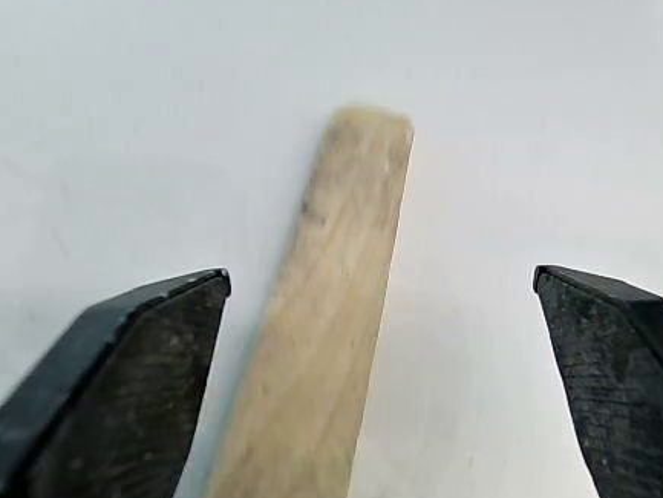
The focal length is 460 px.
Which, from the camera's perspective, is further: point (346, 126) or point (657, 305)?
point (346, 126)

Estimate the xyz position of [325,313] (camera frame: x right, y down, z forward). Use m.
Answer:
(-0.001, 0.016, 0.113)

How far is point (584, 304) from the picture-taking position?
0.250 feet

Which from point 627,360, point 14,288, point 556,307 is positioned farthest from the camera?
point 14,288

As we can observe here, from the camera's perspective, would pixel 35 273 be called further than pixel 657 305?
Yes

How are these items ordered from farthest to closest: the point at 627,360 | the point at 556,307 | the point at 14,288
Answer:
the point at 14,288, the point at 556,307, the point at 627,360

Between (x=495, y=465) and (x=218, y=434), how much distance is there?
0.066 m

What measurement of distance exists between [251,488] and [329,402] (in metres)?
0.023

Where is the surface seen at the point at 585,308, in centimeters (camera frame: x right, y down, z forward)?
(4.3, 1.0, 7.6)

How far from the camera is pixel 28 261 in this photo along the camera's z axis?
0.123 meters

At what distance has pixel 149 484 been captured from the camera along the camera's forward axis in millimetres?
71

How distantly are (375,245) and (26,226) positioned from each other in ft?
0.293

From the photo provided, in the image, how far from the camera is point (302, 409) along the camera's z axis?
0.333 feet

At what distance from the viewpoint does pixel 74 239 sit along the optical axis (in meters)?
0.126

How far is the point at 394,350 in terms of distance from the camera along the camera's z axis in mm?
120

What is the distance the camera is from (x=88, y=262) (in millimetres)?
124

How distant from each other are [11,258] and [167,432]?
7.5 cm

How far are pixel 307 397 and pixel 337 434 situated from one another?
0.010 meters

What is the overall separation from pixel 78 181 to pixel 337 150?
0.234 feet

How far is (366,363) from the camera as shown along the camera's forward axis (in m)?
0.109

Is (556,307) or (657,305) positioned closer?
(657,305)

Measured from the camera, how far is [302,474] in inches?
3.74

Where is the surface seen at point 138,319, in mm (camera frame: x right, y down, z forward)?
(-28, 10, 70)
